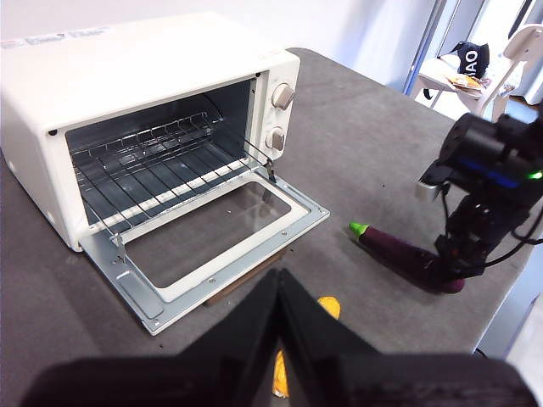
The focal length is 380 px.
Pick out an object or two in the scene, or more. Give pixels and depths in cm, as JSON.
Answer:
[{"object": "grey table", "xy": [365, 153], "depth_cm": 77.3}, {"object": "dark purple eggplant", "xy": [399, 249], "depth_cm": 53.7}, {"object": "oven", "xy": [128, 69], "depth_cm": 45.5}]

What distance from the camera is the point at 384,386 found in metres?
0.052

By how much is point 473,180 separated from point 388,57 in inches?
55.24

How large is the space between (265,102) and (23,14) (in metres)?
0.426

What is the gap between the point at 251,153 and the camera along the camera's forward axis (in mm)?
616

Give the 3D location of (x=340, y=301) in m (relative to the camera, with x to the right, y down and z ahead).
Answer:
(0.082, 0.128, 0.506)

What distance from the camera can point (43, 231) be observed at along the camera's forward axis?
52.1 cm

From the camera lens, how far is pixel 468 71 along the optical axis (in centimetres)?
193.3

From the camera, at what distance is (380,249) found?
55.0cm

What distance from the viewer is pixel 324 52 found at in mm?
1282

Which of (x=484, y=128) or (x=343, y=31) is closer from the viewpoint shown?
(x=484, y=128)

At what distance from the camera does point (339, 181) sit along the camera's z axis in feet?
2.274

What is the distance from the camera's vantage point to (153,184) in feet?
1.888

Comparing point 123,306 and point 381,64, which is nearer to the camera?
point 123,306

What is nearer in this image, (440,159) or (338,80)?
(440,159)

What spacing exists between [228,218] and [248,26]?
0.614 metres

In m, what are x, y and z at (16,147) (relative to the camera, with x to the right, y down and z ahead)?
(-0.304, -0.065, 0.450)

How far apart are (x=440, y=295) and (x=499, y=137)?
9.81 inches
